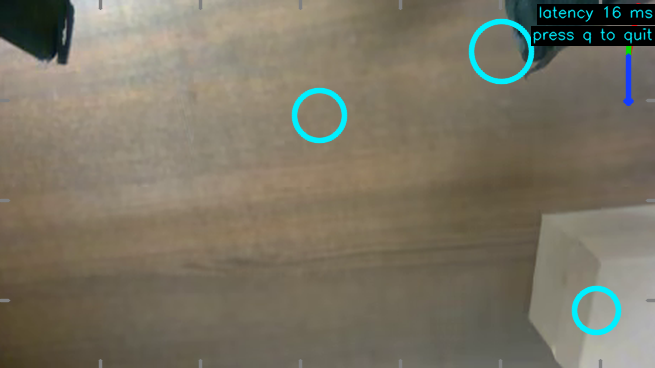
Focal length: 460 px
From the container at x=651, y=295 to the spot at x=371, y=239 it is 24.8 cm.
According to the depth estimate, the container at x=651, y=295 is 41.2 cm from the camera.
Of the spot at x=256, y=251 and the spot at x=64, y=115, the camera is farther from the spot at x=256, y=251.
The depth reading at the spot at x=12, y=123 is 41.5 cm.
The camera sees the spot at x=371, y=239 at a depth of 49.1 cm.
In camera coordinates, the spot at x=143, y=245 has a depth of 47.4 cm.
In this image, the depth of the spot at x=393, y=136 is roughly 45.0 cm.
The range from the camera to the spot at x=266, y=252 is 48.8 cm.
